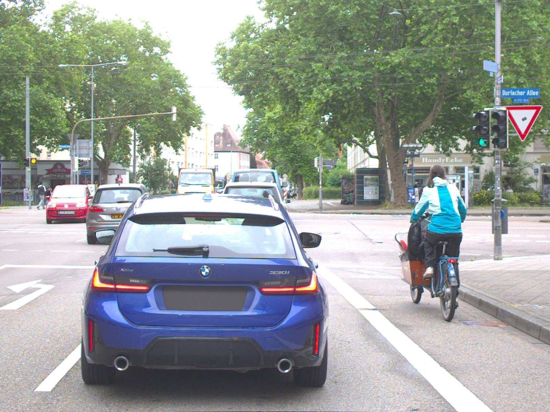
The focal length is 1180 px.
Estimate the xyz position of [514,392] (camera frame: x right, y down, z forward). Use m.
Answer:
(1.82, 1.40, 8.94)

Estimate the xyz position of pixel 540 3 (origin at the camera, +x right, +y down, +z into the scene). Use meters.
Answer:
(14.67, -11.13, 65.17)

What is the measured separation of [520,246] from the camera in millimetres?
29661

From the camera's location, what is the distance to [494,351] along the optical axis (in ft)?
37.0

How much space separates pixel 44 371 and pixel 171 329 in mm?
2197

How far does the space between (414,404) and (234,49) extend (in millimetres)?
62207

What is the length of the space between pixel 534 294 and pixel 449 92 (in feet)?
186

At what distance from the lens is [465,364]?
34.3 feet

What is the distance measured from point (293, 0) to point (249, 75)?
539 cm

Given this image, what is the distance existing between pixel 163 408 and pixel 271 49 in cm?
6130

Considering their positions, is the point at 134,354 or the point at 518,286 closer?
the point at 134,354

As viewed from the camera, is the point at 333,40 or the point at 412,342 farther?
the point at 333,40

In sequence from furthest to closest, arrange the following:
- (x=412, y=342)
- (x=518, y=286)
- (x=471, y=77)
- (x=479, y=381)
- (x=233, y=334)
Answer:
1. (x=471, y=77)
2. (x=518, y=286)
3. (x=412, y=342)
4. (x=479, y=381)
5. (x=233, y=334)

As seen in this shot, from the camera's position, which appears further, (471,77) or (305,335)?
(471,77)

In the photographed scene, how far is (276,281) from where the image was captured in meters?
7.80

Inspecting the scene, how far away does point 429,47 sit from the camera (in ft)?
224

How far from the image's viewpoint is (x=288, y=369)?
7864 mm

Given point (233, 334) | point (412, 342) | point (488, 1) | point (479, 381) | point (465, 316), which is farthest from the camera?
point (488, 1)

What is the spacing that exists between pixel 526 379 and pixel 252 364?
2856 mm

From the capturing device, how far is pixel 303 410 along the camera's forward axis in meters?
8.07

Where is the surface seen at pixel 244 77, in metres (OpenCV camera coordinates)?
(-1.80, -7.47, 68.53)

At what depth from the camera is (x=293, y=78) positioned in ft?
219

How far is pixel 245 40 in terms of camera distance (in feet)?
235
